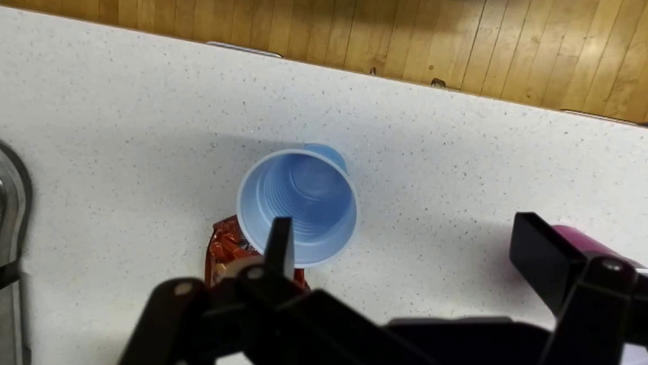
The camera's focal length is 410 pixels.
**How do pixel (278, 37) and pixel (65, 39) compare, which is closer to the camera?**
pixel (65, 39)

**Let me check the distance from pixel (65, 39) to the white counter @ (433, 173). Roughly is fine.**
387 millimeters

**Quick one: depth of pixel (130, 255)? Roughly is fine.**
464 millimeters

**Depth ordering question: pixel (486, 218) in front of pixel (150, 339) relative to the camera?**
no

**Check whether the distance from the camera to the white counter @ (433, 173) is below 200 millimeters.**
no

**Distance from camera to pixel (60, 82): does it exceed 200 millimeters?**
yes

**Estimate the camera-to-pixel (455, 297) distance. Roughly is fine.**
438 millimeters

